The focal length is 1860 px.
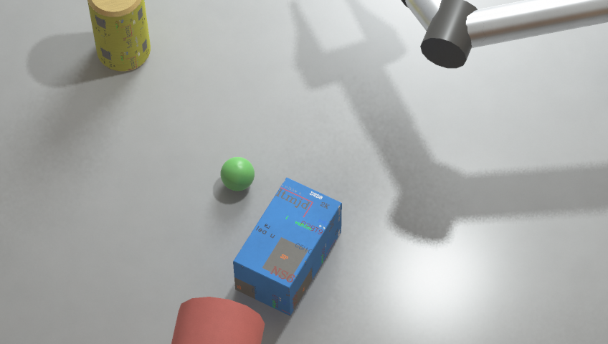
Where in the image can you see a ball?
(237, 173)

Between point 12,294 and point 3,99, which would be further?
point 3,99

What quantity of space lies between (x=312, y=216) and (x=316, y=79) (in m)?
0.24

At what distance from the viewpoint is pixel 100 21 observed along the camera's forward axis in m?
2.19

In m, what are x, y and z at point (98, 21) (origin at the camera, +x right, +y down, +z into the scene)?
(-0.241, -0.177, 2.187)

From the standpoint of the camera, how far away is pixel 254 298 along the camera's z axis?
6.918ft

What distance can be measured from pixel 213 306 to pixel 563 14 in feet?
2.04

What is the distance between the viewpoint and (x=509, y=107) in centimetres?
224.0

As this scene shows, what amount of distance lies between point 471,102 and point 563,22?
10.21 inches

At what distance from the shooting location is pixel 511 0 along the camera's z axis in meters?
2.32

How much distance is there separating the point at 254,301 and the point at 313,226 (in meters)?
0.11

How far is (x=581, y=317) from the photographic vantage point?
2.10 metres

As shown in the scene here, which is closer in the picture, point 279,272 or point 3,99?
point 279,272

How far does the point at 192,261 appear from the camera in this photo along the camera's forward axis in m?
2.13

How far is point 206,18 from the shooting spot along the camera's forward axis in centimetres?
231.1

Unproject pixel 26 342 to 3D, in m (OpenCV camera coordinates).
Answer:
(-0.311, 0.191, 2.083)

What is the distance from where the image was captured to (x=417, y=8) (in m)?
2.05
